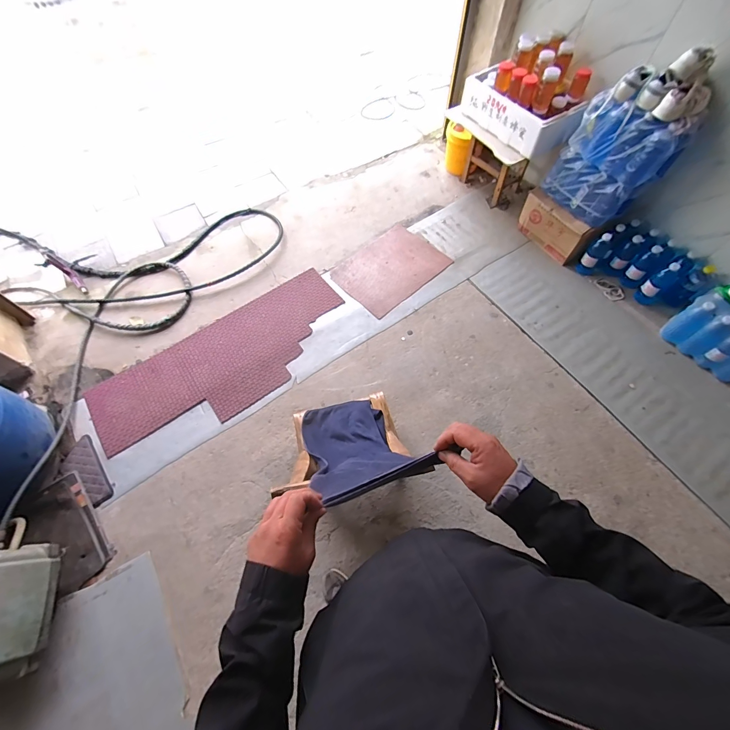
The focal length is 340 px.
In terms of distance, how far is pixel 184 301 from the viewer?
1.96 metres

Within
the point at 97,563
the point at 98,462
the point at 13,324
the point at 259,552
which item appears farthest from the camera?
the point at 13,324

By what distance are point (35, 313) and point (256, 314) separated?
3.905ft

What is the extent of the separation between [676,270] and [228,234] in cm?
250.3

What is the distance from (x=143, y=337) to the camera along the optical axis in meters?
1.87

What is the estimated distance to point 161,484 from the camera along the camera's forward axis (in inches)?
59.49

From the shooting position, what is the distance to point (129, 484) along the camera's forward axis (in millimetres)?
1524

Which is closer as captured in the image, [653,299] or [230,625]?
[230,625]

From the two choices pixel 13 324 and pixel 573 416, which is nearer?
pixel 573 416

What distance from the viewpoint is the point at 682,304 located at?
1741 millimetres

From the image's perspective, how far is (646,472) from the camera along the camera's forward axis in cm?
144.6

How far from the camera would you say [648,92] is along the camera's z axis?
141.4 cm

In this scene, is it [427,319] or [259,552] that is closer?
[259,552]

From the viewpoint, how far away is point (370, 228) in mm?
2267

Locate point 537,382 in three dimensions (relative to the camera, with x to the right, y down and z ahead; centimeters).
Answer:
(86.0, 8.5, 171.7)

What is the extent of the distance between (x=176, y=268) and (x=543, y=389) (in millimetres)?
2144

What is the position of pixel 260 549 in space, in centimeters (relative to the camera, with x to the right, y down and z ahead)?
(-13.3, 23.5, 43.9)

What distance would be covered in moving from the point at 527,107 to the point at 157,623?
2.89 m

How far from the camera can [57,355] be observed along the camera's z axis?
5.850 ft

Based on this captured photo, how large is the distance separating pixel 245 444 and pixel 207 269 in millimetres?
1106

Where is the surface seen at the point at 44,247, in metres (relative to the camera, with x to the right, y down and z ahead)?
(-1.924, -0.706, 2.067)

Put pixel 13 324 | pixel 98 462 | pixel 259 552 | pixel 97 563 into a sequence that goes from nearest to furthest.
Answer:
pixel 259 552 → pixel 97 563 → pixel 98 462 → pixel 13 324

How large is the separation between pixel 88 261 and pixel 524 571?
8.870 ft
